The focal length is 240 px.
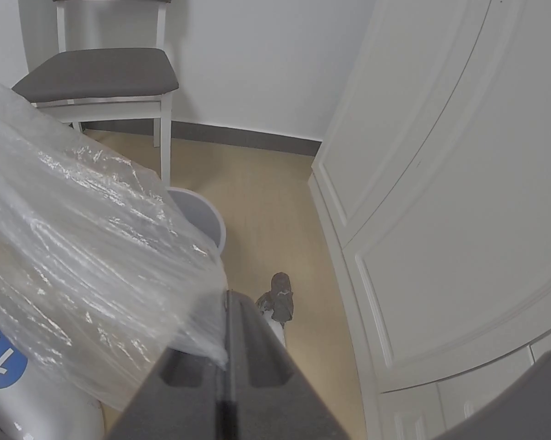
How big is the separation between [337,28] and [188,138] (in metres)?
0.796

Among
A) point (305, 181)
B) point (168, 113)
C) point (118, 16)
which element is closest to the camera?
point (168, 113)

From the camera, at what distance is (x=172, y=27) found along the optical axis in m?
0.614

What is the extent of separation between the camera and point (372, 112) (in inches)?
23.82

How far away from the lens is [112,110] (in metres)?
0.397

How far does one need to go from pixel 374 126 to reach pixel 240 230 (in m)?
0.506

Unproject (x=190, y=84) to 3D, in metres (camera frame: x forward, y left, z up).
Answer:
(0.809, 0.327, 0.544)

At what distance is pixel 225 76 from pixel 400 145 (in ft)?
2.277

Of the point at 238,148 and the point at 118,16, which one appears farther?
the point at 238,148

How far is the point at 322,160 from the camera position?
35.33 inches

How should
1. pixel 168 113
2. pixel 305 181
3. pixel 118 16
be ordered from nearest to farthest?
pixel 168 113, pixel 118 16, pixel 305 181

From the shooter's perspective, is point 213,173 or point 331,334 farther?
point 213,173

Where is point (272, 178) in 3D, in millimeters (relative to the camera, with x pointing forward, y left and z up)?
(1003, 12, 175)

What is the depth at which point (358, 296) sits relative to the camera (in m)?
0.637

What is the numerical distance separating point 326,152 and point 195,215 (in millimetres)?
560

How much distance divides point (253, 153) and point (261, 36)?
20.41 inches

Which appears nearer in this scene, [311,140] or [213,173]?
[213,173]

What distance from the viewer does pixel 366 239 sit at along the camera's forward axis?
24.96 inches

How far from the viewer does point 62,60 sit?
0.372 metres

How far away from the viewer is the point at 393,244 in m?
0.539

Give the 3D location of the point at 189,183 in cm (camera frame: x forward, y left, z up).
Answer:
(83.7, 31.8, 13.2)

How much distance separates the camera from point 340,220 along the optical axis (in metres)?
0.756

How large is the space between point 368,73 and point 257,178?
571 mm
